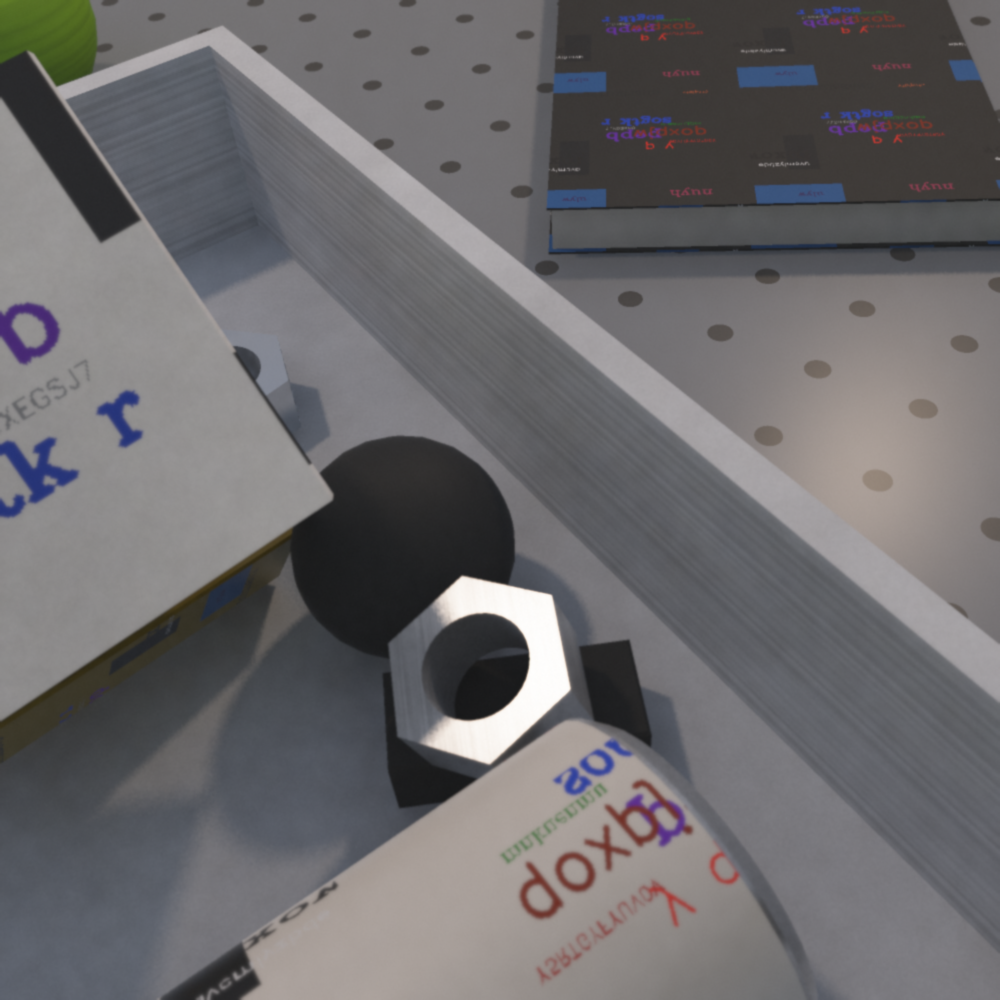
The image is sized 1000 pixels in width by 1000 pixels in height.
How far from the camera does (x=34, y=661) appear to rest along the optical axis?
19.7 cm

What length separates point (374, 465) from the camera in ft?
0.870

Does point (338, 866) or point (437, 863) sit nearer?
point (437, 863)

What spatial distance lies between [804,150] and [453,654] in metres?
0.254

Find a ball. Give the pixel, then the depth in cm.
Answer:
[398, 537], 25.6 cm

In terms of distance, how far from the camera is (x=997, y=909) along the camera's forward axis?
0.229m

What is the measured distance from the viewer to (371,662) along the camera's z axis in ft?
0.971

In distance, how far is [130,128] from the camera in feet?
1.237

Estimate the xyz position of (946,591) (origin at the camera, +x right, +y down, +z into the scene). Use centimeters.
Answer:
(12.1, 2.5, 30.2)

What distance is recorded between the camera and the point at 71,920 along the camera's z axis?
0.256 metres

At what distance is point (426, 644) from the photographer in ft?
0.807

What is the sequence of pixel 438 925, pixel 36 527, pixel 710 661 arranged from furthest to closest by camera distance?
1. pixel 710 661
2. pixel 36 527
3. pixel 438 925

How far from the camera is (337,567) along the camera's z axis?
0.260m

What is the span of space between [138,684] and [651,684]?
0.443 ft

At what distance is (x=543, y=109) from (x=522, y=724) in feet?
1.071

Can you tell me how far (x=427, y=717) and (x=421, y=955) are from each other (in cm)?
6.9

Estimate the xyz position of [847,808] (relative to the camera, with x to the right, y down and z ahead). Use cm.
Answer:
(8.1, 7.2, 26.1)

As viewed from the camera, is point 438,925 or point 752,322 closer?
point 438,925
